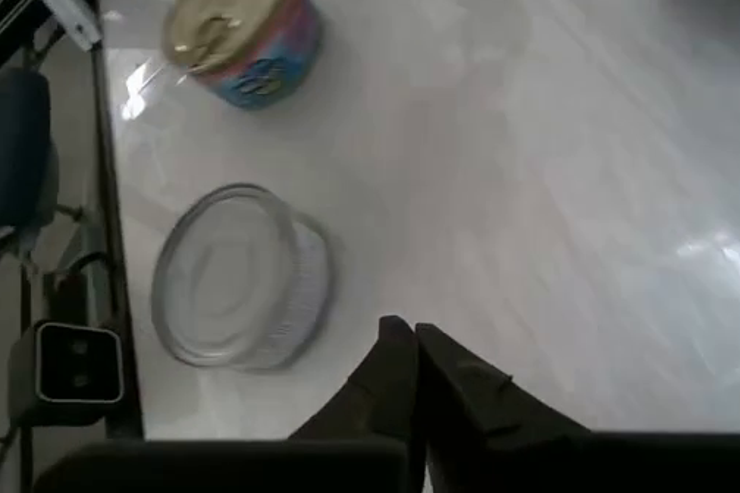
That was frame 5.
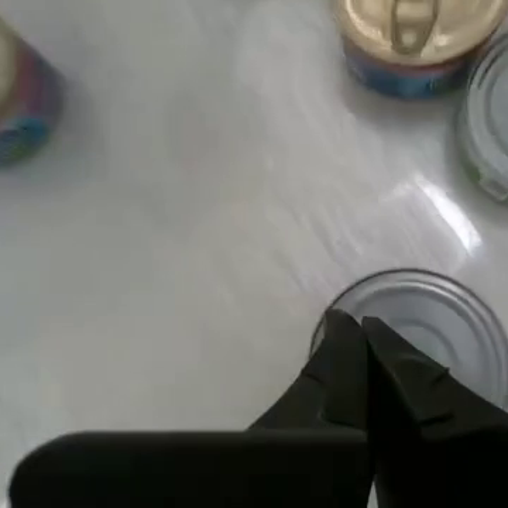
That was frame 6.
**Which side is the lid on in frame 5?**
left

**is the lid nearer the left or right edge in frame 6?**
right

